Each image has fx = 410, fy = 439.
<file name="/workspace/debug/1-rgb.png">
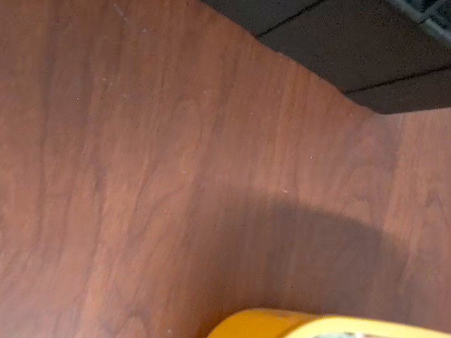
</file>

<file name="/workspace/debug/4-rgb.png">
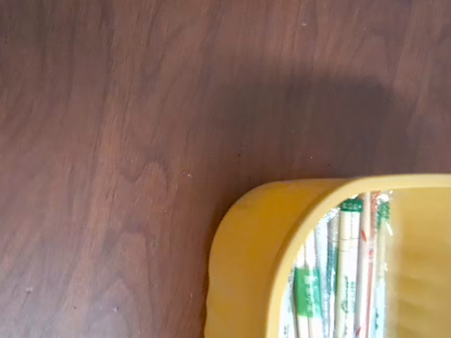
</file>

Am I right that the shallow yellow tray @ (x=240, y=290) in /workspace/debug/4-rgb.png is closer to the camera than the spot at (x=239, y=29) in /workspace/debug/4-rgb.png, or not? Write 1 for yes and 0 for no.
1

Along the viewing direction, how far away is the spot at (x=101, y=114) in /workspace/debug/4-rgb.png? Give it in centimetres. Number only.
17.9

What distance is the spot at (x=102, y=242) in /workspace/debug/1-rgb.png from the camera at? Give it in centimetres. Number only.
20.5

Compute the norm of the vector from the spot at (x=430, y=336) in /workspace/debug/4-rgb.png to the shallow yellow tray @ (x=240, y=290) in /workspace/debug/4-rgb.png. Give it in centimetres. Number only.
15.7

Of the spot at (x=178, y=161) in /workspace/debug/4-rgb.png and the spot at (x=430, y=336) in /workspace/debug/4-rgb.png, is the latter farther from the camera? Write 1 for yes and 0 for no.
1

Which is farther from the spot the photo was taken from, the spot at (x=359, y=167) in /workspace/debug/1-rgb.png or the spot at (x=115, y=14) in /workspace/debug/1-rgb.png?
spot at (x=359, y=167) in /workspace/debug/1-rgb.png

